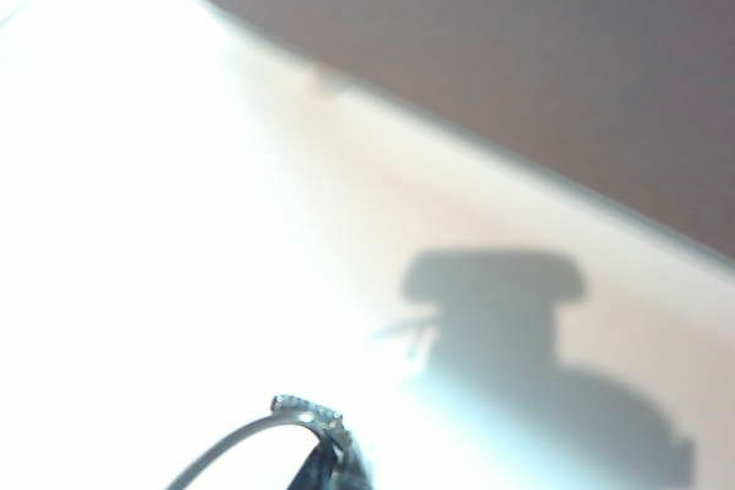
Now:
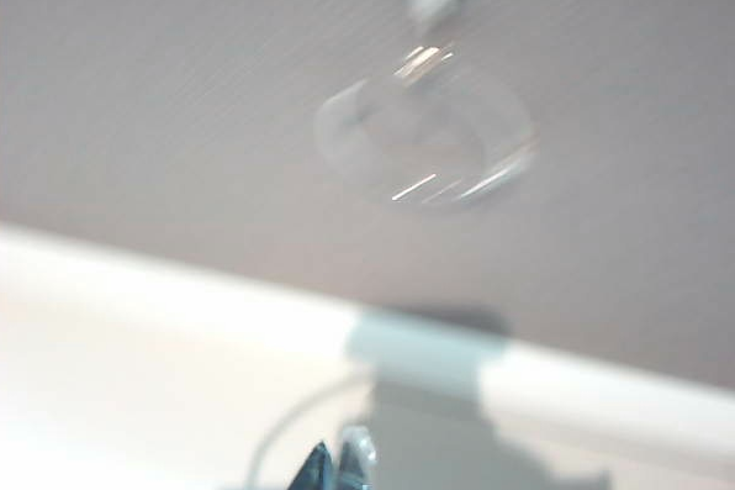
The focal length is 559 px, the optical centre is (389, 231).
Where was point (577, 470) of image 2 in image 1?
out of view
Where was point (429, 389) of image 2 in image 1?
out of view
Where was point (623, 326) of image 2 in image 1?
out of view
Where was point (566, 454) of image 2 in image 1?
out of view
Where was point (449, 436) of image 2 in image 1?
out of view
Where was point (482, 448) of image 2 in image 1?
out of view
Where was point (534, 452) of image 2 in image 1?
out of view
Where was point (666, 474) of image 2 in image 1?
out of view
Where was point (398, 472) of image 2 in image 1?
out of view
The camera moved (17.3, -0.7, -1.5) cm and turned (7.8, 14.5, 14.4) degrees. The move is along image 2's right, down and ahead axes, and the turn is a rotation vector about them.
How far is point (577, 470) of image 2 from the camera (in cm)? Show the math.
Match in image 1: out of view, so can't triangulate
Estimated depth ≈ 30.2 cm
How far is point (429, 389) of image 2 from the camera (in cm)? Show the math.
Match in image 1: out of view, so can't triangulate
Estimated depth ≈ 31.8 cm
